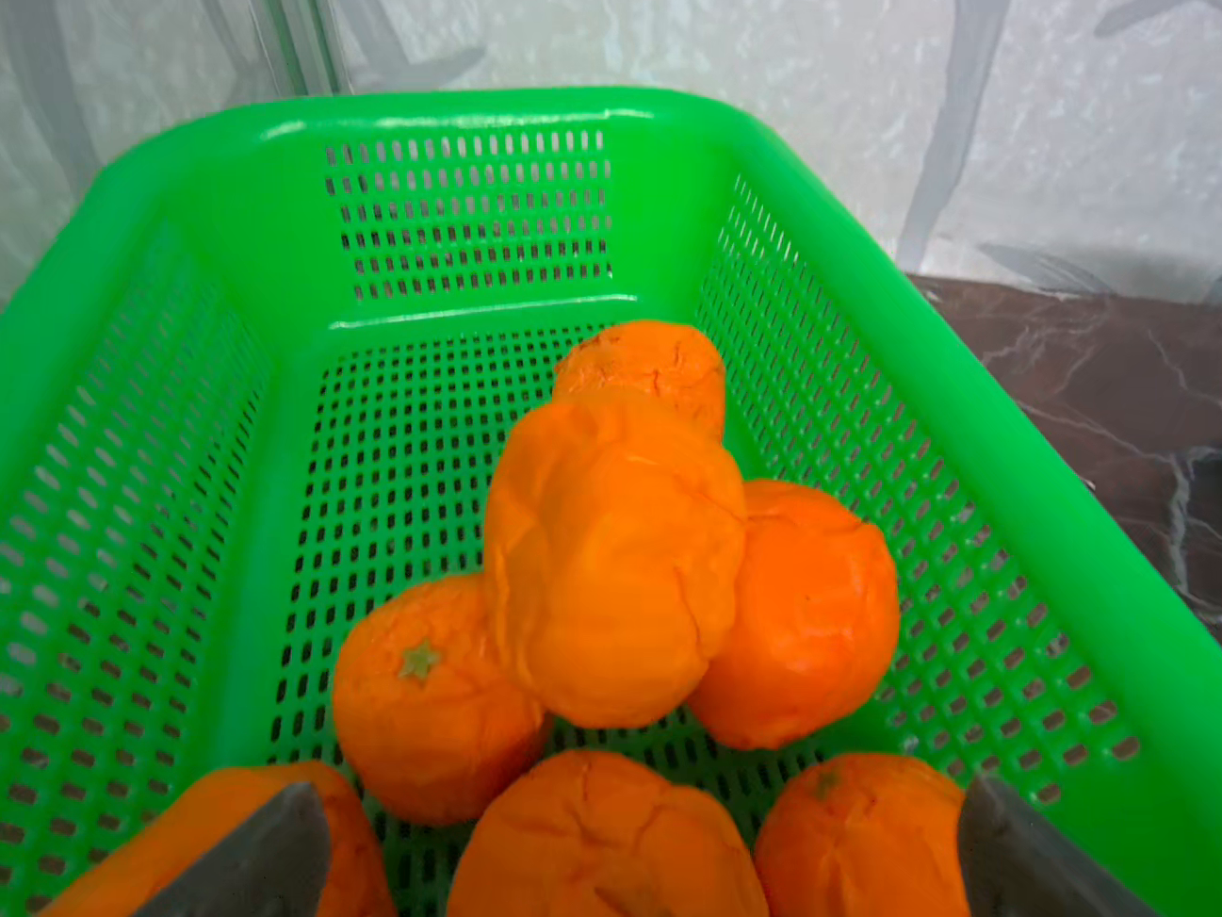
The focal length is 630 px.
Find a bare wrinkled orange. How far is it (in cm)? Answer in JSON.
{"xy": [608, 914], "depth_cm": 11.4}
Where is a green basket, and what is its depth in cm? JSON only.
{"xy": [199, 459], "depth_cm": 22.2}
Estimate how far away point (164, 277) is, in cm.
22.5
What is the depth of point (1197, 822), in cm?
11.3
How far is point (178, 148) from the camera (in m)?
0.252
